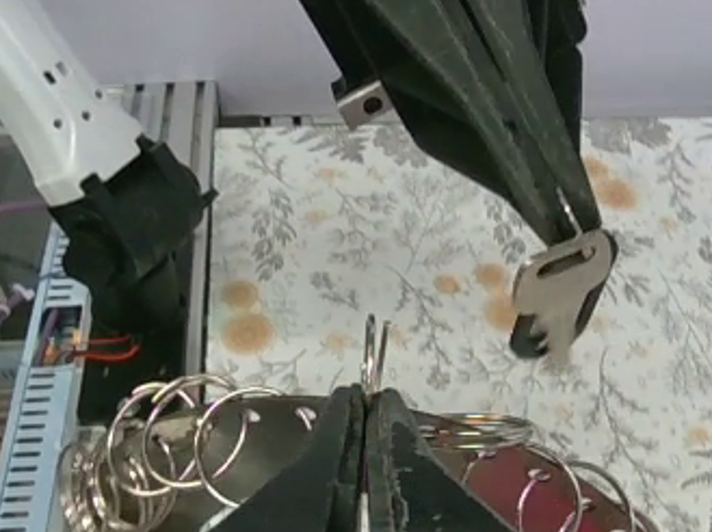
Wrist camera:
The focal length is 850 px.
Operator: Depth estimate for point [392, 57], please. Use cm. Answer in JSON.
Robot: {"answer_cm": 23.3}
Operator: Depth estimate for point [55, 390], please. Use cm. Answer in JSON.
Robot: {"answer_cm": 59.8}
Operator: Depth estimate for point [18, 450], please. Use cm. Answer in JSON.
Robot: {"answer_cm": 56.4}
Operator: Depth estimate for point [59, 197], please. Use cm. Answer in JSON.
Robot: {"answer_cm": 52.7}
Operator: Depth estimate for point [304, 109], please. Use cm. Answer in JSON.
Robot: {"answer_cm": 88.9}
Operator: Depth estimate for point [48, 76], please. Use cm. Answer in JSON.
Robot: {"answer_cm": 50.2}
